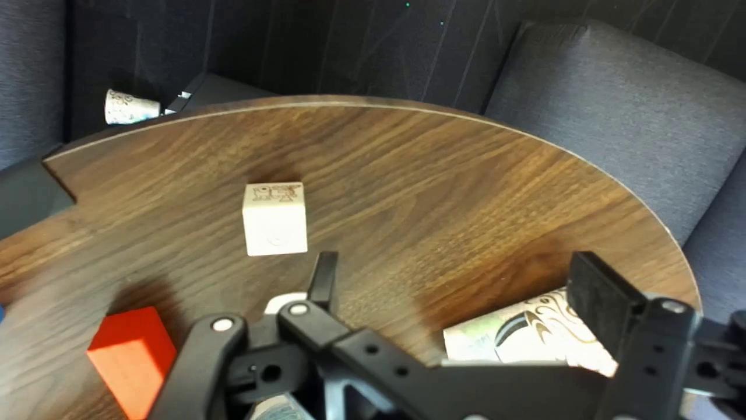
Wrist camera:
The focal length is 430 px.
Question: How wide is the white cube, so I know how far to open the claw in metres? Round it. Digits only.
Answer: 0.03

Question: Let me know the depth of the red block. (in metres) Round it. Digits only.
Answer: 0.23

